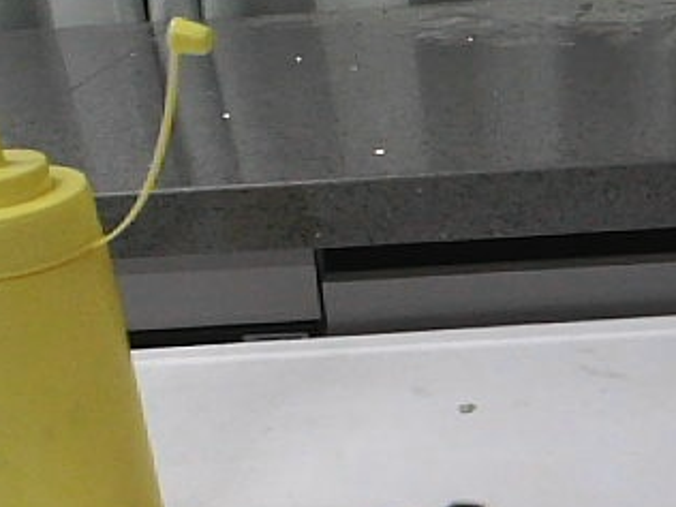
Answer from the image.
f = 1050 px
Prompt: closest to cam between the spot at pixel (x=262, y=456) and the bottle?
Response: bottle

